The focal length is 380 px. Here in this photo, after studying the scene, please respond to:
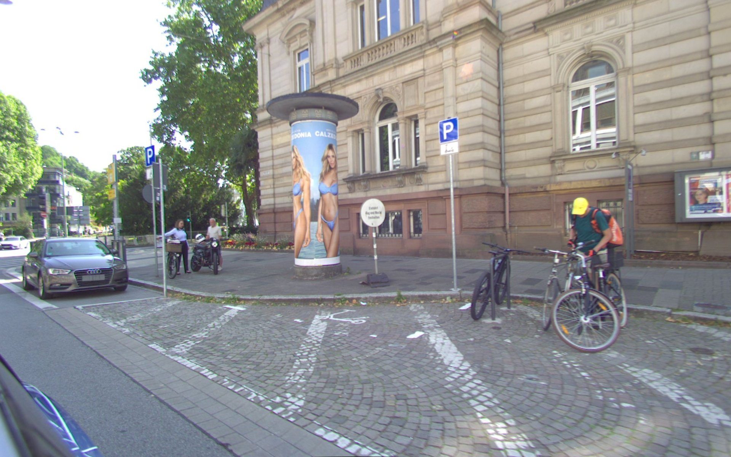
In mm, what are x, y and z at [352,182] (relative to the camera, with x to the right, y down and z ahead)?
(-282, -1633, 14209)

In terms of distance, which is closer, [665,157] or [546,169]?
[665,157]

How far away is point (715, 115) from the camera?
28.4ft

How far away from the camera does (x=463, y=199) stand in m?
11.4

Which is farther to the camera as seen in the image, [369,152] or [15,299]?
[369,152]

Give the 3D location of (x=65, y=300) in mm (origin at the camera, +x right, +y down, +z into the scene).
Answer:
(-6714, 1622, 8661)

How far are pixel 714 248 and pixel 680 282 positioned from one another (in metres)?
3.18

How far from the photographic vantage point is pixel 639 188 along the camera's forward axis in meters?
9.62

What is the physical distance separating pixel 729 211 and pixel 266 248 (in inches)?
638

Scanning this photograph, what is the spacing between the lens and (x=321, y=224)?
30.8ft

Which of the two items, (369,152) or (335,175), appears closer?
(335,175)

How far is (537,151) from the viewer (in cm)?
1130

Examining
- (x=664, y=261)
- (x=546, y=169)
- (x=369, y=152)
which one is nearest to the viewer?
(x=664, y=261)

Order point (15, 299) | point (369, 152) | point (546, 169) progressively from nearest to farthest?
point (15, 299)
point (546, 169)
point (369, 152)

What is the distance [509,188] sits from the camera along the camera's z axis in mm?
11634

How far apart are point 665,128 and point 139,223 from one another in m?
48.4

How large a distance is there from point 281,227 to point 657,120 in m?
15.6

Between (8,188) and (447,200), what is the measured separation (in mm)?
93766

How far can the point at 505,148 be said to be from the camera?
38.8ft

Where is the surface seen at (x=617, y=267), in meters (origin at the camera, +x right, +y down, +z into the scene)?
(3.25, 0.49, 4.79)

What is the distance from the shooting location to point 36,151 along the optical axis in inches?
3045

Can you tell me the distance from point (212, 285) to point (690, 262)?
10.7m

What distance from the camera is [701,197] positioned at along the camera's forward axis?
8652mm
